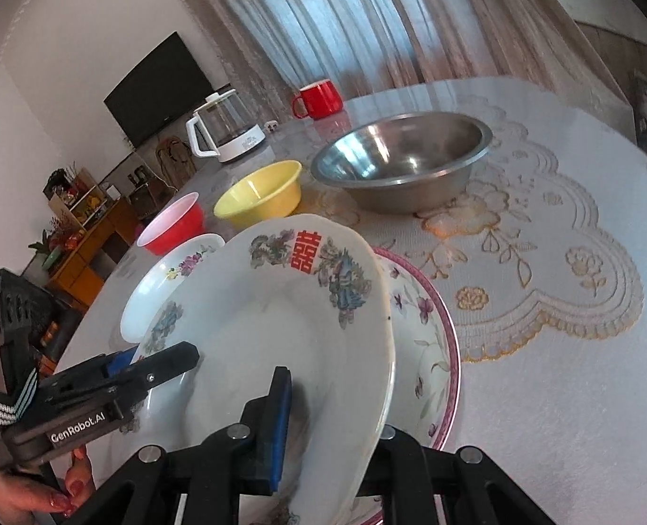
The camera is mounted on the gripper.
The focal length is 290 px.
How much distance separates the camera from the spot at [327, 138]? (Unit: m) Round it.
0.51 metres from the camera.
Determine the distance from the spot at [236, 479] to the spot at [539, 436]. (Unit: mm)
Straight line: 138 millimetres.
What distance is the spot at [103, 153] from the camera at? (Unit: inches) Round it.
Looks like 86 inches.
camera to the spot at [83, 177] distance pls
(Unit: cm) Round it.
Estimated at 236 centimetres.
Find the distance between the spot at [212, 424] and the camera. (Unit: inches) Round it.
Around 5 inches.
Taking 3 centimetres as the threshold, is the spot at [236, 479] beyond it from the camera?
yes
